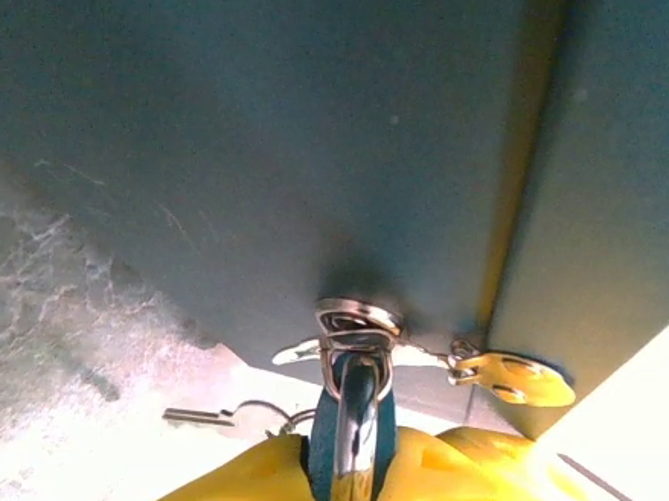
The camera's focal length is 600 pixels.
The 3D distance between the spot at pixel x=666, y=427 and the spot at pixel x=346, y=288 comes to twenty-four inches.
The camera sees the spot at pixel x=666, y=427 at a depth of twenty-two inches.
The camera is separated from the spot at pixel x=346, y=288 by three inches.
